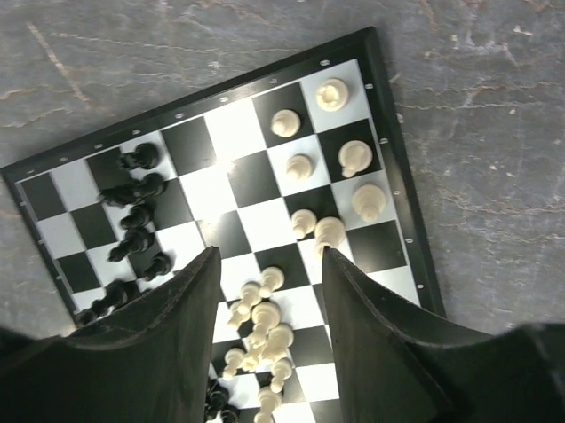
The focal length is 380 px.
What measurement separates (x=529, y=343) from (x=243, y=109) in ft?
0.704

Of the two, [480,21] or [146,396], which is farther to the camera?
[480,21]

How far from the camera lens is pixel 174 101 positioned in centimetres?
24.0

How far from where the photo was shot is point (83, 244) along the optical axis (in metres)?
0.285

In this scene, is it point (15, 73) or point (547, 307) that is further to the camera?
point (15, 73)

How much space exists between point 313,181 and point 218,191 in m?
0.063

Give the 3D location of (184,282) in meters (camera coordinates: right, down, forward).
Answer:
(-0.027, 0.020, 0.105)

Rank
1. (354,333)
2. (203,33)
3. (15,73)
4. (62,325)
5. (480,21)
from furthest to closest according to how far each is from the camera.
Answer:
(62,325), (15,73), (203,33), (480,21), (354,333)

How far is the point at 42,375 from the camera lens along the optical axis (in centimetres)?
4.1

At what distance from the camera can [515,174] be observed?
228 mm

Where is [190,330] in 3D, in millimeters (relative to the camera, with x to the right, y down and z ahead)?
(-23, 30, 96)

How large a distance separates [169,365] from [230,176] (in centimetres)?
17.8

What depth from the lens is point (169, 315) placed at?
8.3 cm

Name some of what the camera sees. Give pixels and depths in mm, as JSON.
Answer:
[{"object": "board", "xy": [234, 131], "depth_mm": 237}]

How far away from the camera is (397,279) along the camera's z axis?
0.245 meters

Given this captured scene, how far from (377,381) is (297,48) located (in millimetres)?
206

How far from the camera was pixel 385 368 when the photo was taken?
6.7 centimetres

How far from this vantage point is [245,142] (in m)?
0.237
